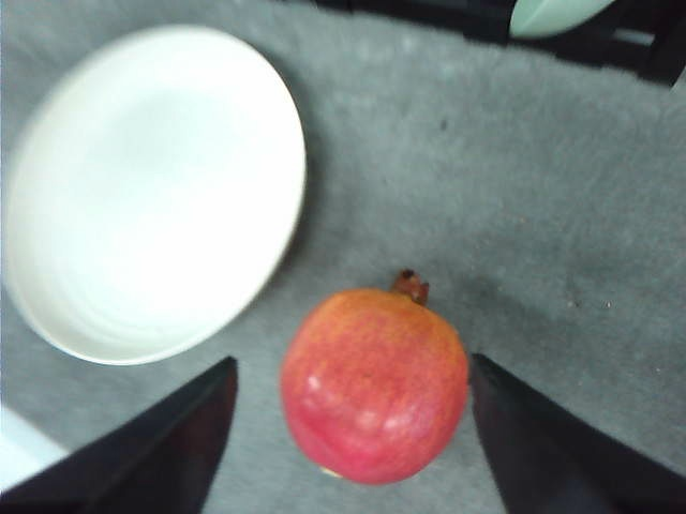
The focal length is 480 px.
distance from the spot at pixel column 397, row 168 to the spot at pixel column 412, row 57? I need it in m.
0.065 m

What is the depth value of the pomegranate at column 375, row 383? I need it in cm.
16.8 cm

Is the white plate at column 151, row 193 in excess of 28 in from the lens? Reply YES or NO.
NO

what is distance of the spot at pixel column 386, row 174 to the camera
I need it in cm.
26.0 cm

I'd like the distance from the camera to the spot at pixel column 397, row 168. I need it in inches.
10.2 in

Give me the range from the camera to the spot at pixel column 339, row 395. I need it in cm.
17.0 cm

